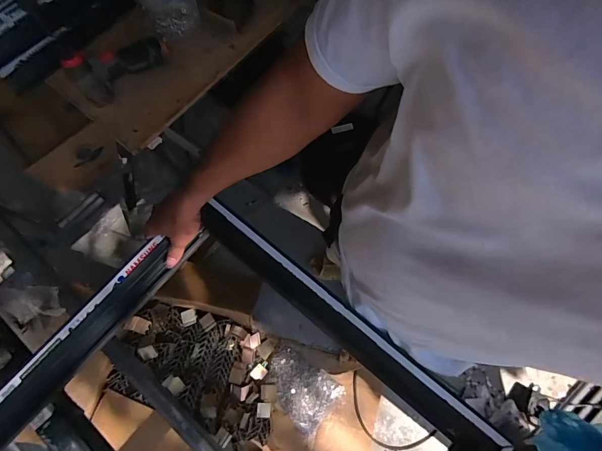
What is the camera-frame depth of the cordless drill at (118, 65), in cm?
72.8
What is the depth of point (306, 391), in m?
1.218
